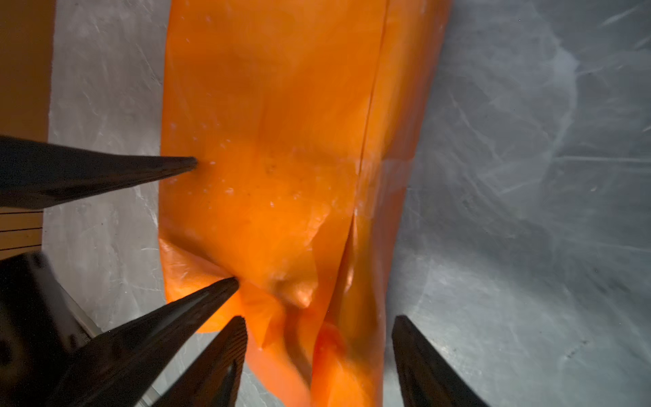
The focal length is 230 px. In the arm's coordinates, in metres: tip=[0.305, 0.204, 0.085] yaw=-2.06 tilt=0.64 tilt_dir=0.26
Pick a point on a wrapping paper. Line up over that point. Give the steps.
Wrapping paper: pixel (297, 83)
Where the gripper would land: (368, 273)
Offset right in the image ~ -0.014 m
Offset up in the image ~ 0.098 m
Image right, in the arm's axes = (cos(yaw), sin(yaw)) = (cos(-2.06), sin(-2.06)) = (-0.470, -0.883)
Image up, in the arm's axes = (-sin(yaw), cos(yaw)) = (0.883, -0.470)
Move = offset right * image right + offset up * image up = -0.014 * (-0.470, -0.883) + 0.098 * (0.883, -0.470) = (0.093, -0.034) m
Goal = tip + move = (0.305, 0.204) + (0.093, -0.034) = (0.398, 0.170) m
Length of the move = sqrt(0.093**2 + (-0.034)**2) = 0.099 m
Lined up already (within 0.02 m)? 0.099 >= 0.02, so no
